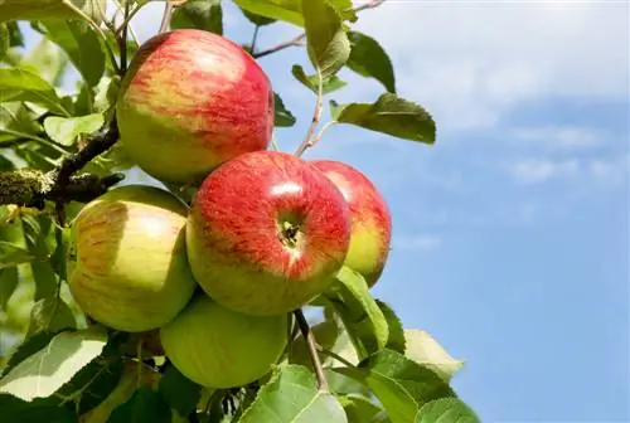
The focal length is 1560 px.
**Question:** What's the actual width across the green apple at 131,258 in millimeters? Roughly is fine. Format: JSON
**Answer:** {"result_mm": 68}

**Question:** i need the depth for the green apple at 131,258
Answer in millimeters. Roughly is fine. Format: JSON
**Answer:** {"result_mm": 715}

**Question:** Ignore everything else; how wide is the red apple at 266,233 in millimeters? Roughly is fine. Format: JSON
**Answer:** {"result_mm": 74}

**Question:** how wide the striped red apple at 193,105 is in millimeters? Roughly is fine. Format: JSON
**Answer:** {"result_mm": 73}

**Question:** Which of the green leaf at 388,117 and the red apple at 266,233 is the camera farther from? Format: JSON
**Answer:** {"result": "green leaf"}

